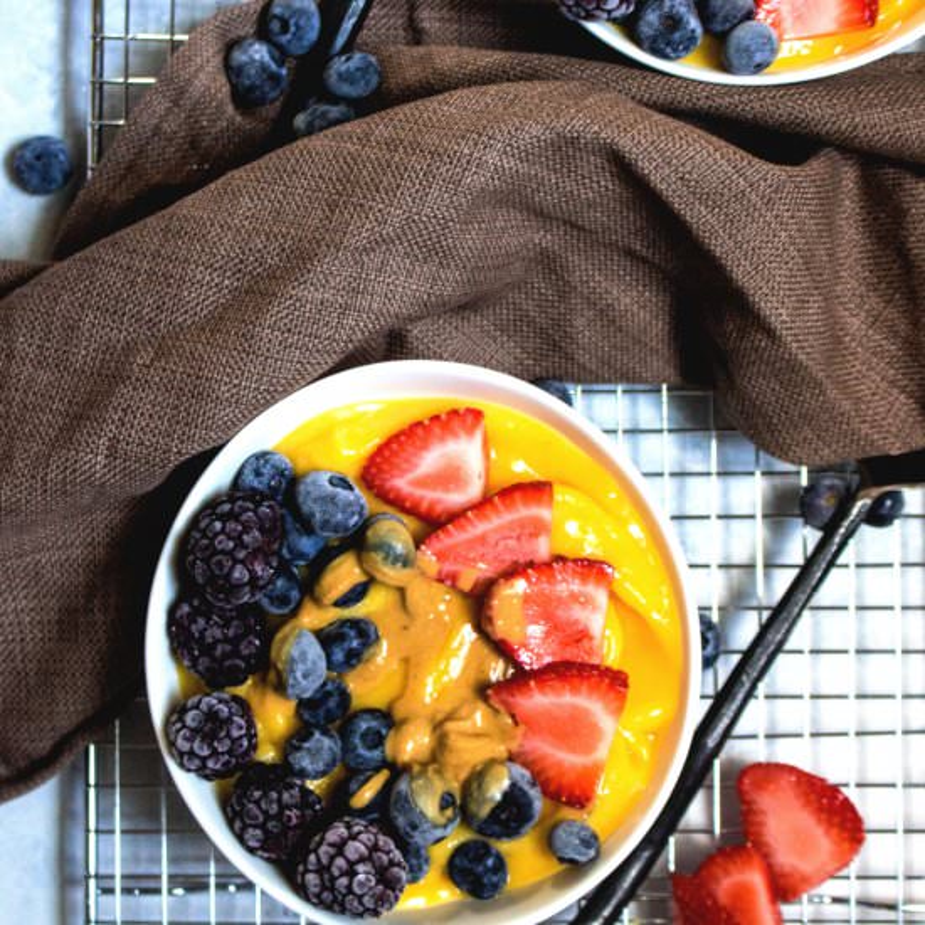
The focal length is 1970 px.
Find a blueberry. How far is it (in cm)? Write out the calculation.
Pixel: (502, 801)
Opposite edges: (465, 789), (539, 813)
Apparent span = sqrt((539 - 465)^2 + (813 - 789)^2) = 78 px
Physical span: about 1.8 cm
Depth = focal length * physical span / apparent span = 1970 * 1.8 / 78 = 45.5 cm
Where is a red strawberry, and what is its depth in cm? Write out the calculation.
Pixel: (564, 725)
Opposite edges: (557, 661), (572, 804)
Apparent span = sqrt((572 - 557)^2 + (804 - 661)^2) = 144 px
Physical span: about 3.4 cm
Depth = focal length * physical span / apparent span = 1970 * 3.4 / 144 = 46.5 cm
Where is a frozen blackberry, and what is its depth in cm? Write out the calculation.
Pixel: (234, 547)
Opposite edges: (217, 604), (253, 493)
Apparent span = sqrt((253 - 217)^2 + (604 - 493)^2) = 117 px
Physical span: about 2.6 cm
Depth = focal length * physical span / apparent span = 1970 * 2.6 / 117 = 43.8 cm
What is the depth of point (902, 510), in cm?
52.4
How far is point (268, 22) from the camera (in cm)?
49.2
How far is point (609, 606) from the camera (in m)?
0.473
